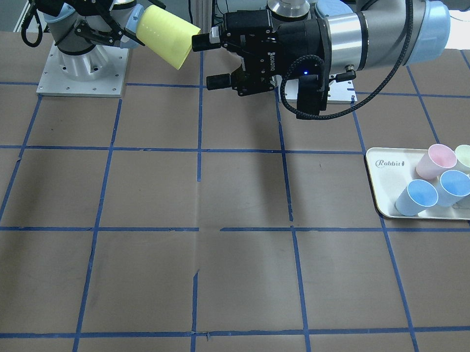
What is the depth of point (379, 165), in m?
0.97
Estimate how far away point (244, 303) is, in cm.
76.8
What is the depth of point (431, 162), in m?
0.90
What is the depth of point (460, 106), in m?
1.10
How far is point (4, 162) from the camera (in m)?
0.92
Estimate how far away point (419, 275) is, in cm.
82.1
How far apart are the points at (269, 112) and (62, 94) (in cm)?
63.3
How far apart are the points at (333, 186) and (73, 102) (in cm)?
80.6
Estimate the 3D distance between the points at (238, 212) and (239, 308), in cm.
23.3
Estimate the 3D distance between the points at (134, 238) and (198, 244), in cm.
15.6
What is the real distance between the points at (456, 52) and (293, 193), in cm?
86.9
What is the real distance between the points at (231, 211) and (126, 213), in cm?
26.7
